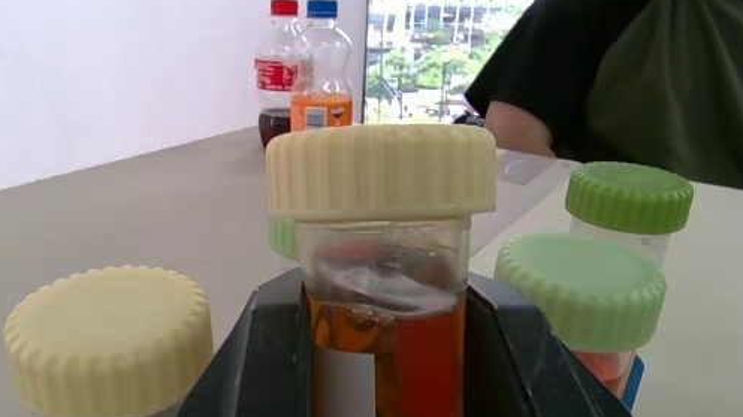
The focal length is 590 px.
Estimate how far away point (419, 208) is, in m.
0.075
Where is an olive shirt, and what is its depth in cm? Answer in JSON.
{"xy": [648, 59], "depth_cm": 80.7}
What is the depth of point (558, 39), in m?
0.819
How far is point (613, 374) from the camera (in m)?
0.130
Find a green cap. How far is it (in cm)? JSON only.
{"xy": [597, 290], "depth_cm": 11.9}
